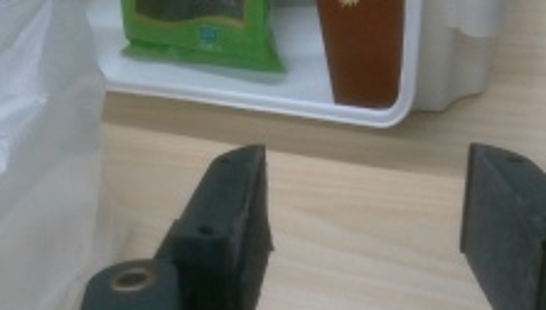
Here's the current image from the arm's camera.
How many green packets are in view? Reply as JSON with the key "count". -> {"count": 1}
Quick one: how much further out is the spot at pixel column 473, row 43 than the spot at pixel column 542, row 294, in mm? No need to be exact. Number only. -> 140
What is the depth value of the white tray at column 436, row 40, in mm? No need to be exact. Number only. -> 203
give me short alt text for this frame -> Open gripper facing a white tray of items
At what distance from the camera does the spot at pixel column 539, row 151 appear, in mm? No need to be exact. Number only. -> 222
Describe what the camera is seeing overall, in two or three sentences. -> Two dark gripper jaws are open over a light wood-grain surface. Beyond them, a white tray holds a green packet and a brown item, with a pale off-white object beside the tray. Translucent plastic covers the left edge of the view.
What depth would a depth sensor at the camera report for the spot at pixel column 298, row 202, in mm? No need to be exact. Number only. -> 235
